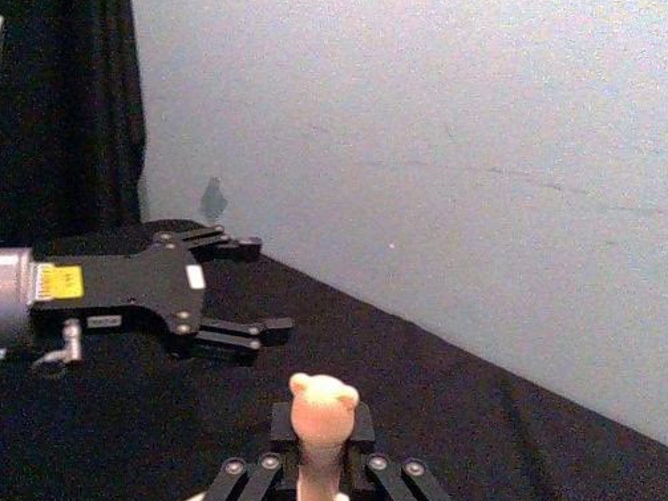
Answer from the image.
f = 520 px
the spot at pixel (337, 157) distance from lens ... 23.5 inches
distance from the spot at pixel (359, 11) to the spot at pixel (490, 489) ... 17.6 inches
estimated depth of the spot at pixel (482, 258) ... 19.7 inches
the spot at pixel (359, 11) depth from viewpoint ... 21.0 inches
